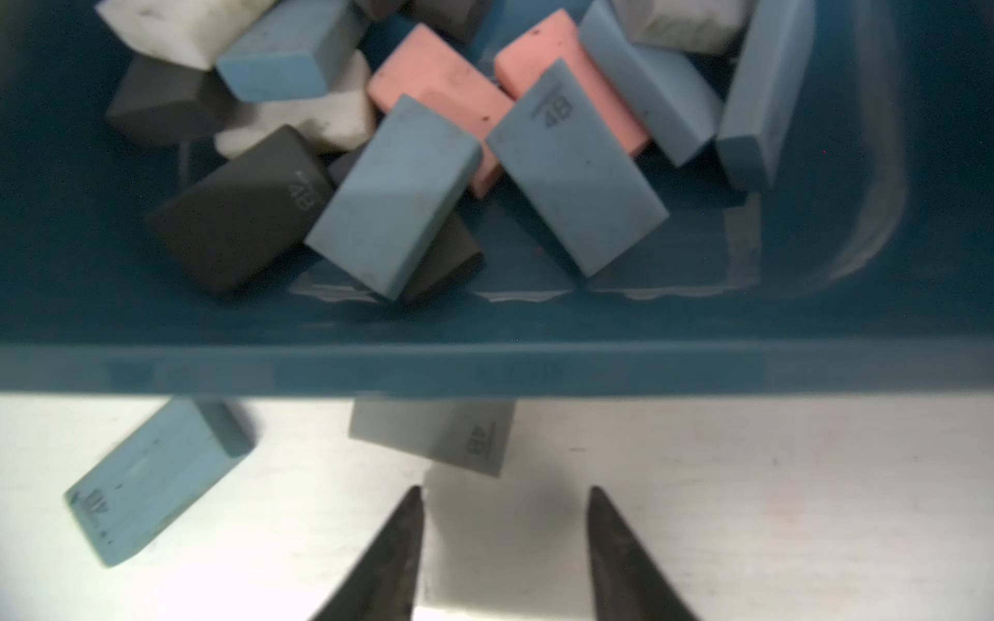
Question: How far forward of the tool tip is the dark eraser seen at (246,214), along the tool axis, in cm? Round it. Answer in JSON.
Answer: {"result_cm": 3}

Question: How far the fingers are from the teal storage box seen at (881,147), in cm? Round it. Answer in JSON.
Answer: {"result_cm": 14}

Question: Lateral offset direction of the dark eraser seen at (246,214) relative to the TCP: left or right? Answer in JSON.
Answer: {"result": "left"}

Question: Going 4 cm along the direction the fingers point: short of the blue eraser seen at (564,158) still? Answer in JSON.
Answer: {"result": false}

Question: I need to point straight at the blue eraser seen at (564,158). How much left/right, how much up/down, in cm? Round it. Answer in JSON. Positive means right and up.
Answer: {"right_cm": 1, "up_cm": 8}

